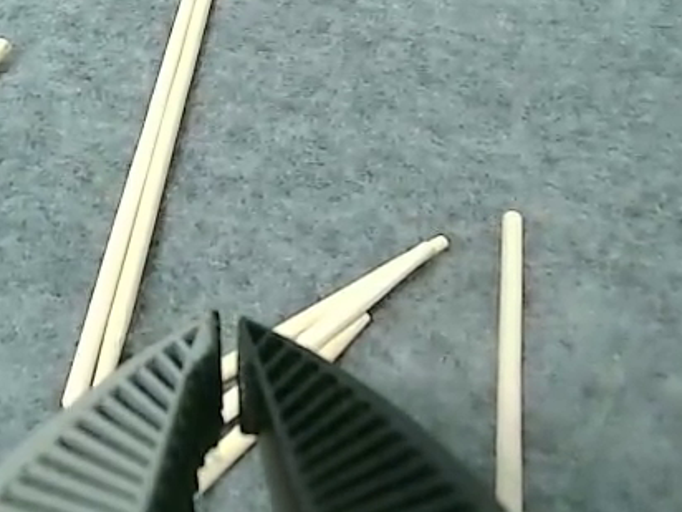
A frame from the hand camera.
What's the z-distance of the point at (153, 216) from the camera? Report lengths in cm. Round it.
22 centimeters
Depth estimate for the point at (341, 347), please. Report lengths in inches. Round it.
8 inches
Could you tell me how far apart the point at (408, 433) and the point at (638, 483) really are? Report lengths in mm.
118 millimeters
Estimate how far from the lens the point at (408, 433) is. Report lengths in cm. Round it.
10 centimeters
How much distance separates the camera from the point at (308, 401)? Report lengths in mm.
108 millimeters
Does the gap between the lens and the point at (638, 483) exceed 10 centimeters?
Yep
